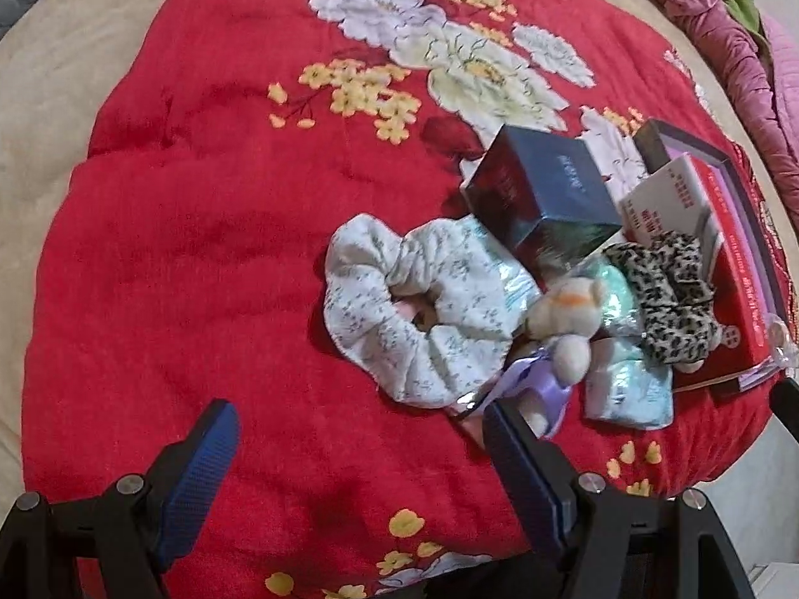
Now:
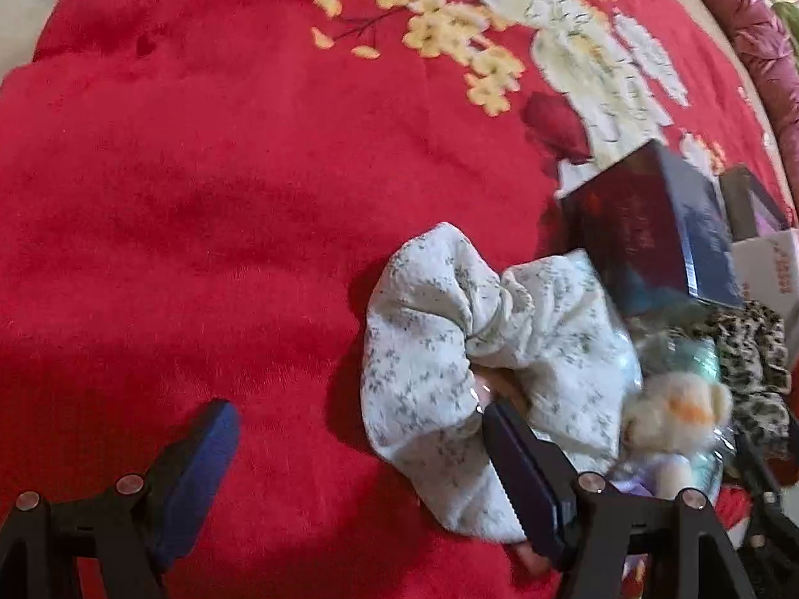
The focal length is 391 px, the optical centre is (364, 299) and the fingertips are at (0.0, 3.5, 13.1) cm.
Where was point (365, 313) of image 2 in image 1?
[324, 275]
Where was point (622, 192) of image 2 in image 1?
[495, 169]
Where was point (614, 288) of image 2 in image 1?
[503, 235]
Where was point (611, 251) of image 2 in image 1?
[501, 212]
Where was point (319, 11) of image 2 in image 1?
[272, 102]
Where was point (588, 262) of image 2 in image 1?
[475, 221]
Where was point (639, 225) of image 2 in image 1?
[506, 186]
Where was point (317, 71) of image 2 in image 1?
[277, 141]
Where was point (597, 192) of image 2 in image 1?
[483, 175]
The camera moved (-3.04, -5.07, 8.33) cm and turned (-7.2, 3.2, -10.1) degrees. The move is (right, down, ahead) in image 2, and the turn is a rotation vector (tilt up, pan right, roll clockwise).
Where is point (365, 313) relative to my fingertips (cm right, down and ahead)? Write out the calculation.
Match in image 1: (324, 275)
Lens distortion: small
Without the rotation = (324, 275) rotated by (7.2, -3.2, 10.1) degrees = (310, 216)
Disparity in y = 216 - 313 = -97 px
Pixels from centre = 216 - 299 = -83 px
Depth = (focal length × move down - pixels from centre × move ahead) / disparity = (391 × (-5.07) - (-83) × 8.33) / (-97) = (-1982.37 - (-691.39)) / (-97) = -1290.98 / (-97) = 13.3 cm
Right of the camera = (x - centre x) × depth / focal length = (365 - 364) × 13.3 / 391 = 0.0 cm
Down from the camera = (y - centre y) × depth / focal length = (313 - 299) × 13.3 / 391 = 0.5 cm
Offset = (right, down, depth) - fingertips = (0.0, 0.5, 13.3) - (0.0, 3.5, 13.1) = (0.0, -3.0, 0.2) cm
Between the fingers? no
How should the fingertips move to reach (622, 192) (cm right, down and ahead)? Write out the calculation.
Match in image 1: (495, 169)
Lens distortion: too large to triangulate
Depth by eye ≈ 14.9 cm
Right of the camera ≈ 12.1 cm
Down from the camera ≈ -5.0 cm
Offset = (right, down, depth) - fingertips = (12.1, -5.0, 14.9) - (0.0, 3.5, 13.1) = (12.1, -8.5, 1.8) cm
Between the fingers? no
